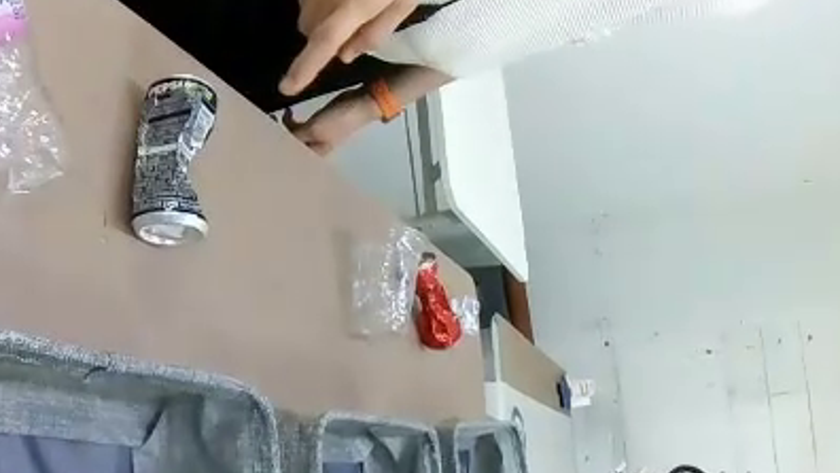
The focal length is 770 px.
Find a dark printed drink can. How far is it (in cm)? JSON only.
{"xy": [179, 104], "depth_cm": 49.5}
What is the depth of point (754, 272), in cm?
377.0
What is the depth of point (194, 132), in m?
0.50
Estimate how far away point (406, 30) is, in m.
0.73
